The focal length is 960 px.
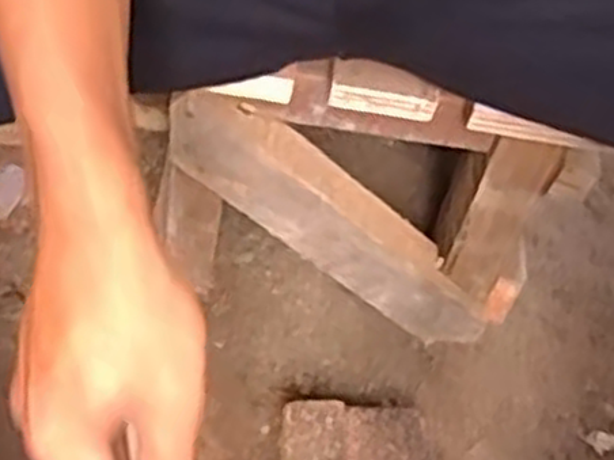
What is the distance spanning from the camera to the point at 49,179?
1.077 feet

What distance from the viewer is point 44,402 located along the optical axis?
33.1 centimetres

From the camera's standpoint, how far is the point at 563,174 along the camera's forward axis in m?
0.576

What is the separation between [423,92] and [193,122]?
5.13 inches

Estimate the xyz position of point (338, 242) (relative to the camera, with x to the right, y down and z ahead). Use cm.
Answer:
(2.0, 0.8, 62.9)

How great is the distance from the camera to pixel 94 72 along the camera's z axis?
1.064 feet

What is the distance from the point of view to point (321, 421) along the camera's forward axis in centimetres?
61.2

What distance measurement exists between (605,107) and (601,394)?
37.7 centimetres

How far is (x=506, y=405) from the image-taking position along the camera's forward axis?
2.332 feet

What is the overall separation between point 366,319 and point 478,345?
0.086 m

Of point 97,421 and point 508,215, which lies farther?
point 508,215

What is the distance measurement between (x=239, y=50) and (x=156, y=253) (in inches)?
5.59

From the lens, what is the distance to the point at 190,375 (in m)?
0.336

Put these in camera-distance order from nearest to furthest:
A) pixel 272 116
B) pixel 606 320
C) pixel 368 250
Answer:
pixel 272 116 → pixel 368 250 → pixel 606 320

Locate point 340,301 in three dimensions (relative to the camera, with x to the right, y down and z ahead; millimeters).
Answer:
(24, 54, 728)

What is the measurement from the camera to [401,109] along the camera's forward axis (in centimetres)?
51.3

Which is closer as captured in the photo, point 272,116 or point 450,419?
point 272,116

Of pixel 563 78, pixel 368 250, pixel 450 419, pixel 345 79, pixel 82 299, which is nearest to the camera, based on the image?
pixel 82 299

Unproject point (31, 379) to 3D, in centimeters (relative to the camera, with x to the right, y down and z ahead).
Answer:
(-9.7, 5.3, 33.5)

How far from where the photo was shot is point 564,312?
76.5 cm

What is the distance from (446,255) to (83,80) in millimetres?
389

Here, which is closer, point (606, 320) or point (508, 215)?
point (508, 215)

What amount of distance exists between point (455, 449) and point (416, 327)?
0.089 m
